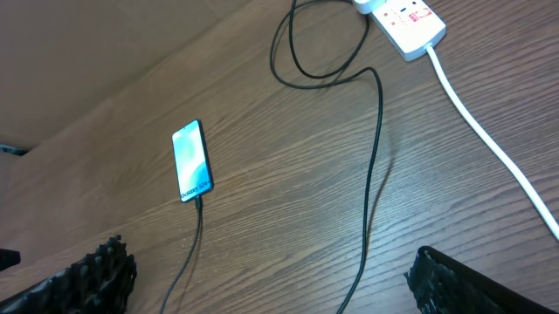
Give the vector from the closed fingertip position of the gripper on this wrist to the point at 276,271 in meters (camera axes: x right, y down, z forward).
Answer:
(-0.001, 0.137, 0.325)

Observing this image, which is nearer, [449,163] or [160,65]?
[449,163]

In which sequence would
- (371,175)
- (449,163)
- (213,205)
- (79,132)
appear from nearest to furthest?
(449,163) < (371,175) < (213,205) < (79,132)

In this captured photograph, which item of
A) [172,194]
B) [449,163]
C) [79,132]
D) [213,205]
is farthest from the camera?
[79,132]

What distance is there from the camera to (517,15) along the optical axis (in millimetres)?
366

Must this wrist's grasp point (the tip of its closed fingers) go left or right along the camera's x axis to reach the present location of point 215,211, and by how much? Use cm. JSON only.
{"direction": "left", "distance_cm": 10.9}

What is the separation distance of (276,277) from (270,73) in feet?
1.159

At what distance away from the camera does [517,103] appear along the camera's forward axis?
13.31 inches

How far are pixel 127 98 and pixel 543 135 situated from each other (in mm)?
820

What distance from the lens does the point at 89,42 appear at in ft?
2.059

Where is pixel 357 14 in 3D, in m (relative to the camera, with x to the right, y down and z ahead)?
(0.137, -0.241, 0.480)

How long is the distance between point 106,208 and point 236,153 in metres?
0.365

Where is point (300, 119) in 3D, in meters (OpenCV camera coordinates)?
(0.040, -0.061, 0.473)

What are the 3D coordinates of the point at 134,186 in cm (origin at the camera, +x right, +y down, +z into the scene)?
(-31.3, 6.7, 62.2)

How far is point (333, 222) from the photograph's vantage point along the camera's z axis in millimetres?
401

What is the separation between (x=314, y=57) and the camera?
495 mm

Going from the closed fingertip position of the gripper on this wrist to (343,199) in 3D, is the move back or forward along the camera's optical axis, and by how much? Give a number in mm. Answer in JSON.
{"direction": "forward", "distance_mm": 309}

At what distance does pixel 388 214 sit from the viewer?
372 mm

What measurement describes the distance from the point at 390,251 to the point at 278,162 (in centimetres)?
21.2

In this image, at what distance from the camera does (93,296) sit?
0.073 meters

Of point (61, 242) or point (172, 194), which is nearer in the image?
point (172, 194)

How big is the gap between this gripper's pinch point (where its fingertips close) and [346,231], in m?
0.318

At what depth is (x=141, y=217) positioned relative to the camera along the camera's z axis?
0.584m

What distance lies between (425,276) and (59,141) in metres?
1.034

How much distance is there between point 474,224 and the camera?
326mm

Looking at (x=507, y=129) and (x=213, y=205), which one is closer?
(x=507, y=129)

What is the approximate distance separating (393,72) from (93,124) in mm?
768
